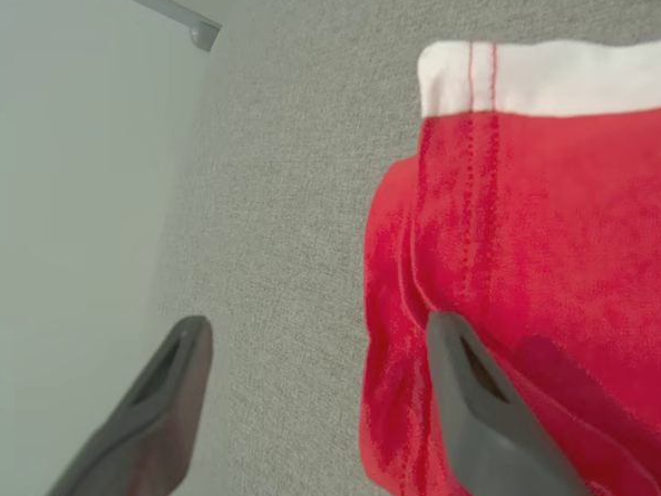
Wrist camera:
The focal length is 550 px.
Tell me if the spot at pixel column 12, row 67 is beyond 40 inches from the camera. No
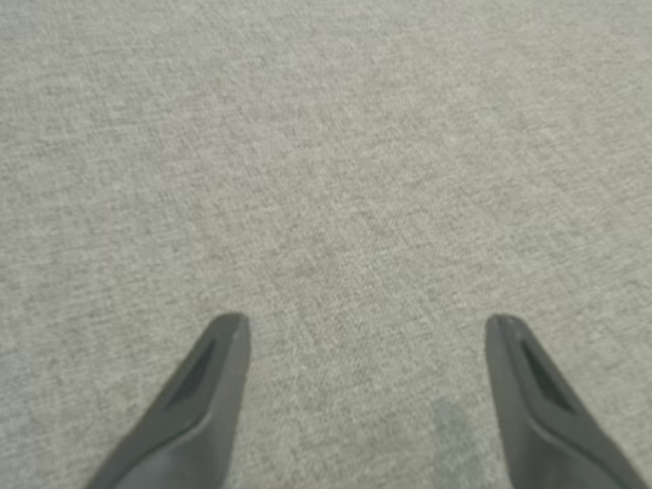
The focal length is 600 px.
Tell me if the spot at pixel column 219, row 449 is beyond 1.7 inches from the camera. Yes
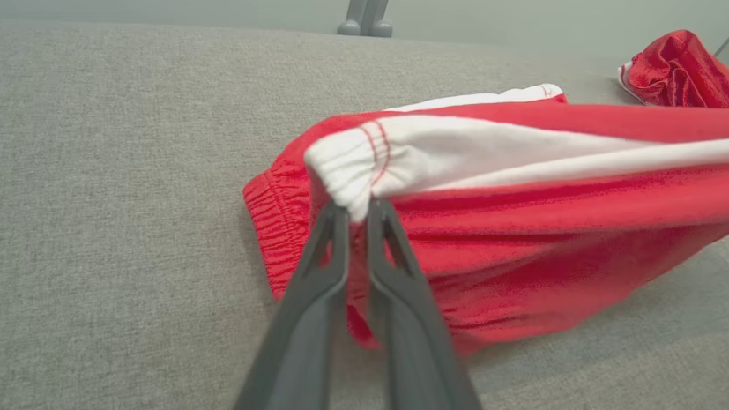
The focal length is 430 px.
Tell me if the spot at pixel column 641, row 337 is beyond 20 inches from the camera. No
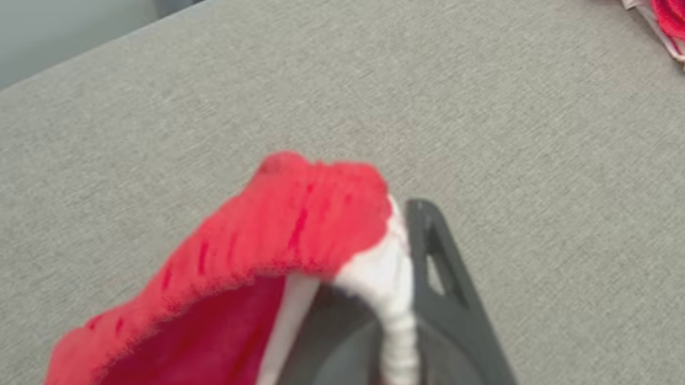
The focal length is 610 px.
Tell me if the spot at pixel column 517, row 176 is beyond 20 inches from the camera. No
